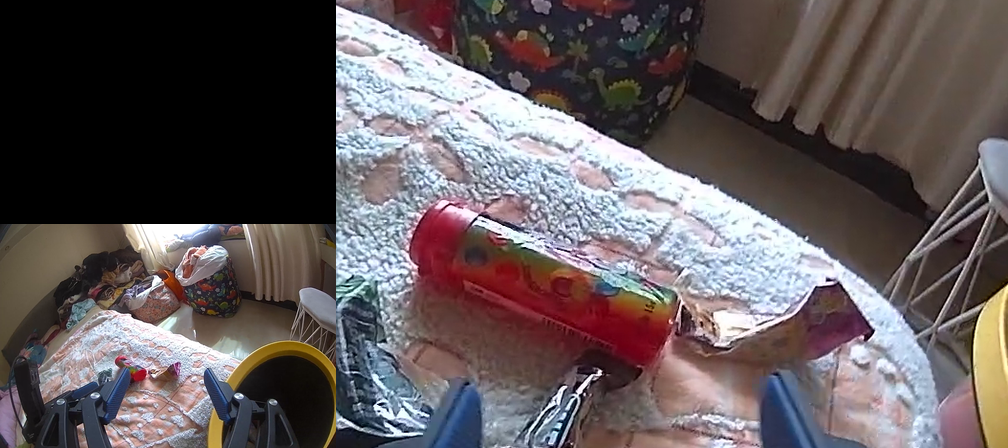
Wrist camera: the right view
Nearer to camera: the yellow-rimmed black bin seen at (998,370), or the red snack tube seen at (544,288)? red snack tube
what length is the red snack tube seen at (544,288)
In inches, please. 3.7
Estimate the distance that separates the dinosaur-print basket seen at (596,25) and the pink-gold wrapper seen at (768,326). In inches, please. 35.1
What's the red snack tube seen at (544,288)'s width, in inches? 1.0
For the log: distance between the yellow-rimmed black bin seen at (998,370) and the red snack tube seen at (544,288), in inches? 8.1
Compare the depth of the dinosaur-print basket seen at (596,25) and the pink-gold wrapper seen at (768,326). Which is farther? dinosaur-print basket
